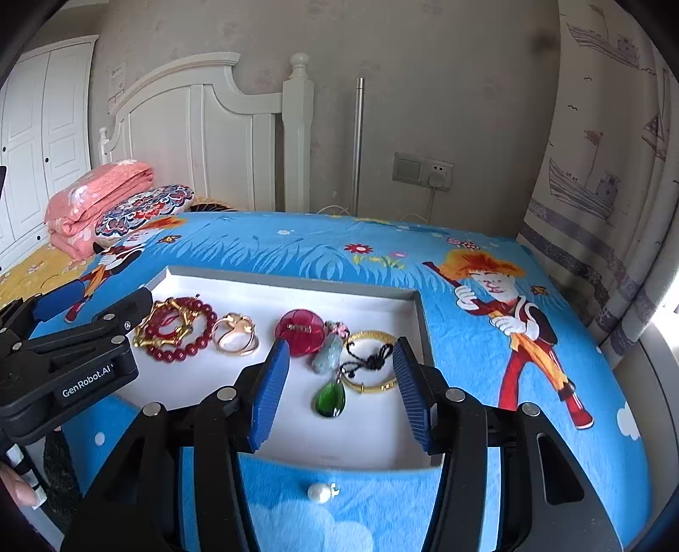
Can you tell how far point [137, 203] is from the camera? Give it in centimeters. Roughly is fine. Leave out the unit.
64
What's the camera depth reading for the bed at [467, 339]? Give it in centimeters. Roughly is fine. Leave out the unit.
24
Quick sanity check: point [153, 176] more than 40 centimeters out from the camera?
yes
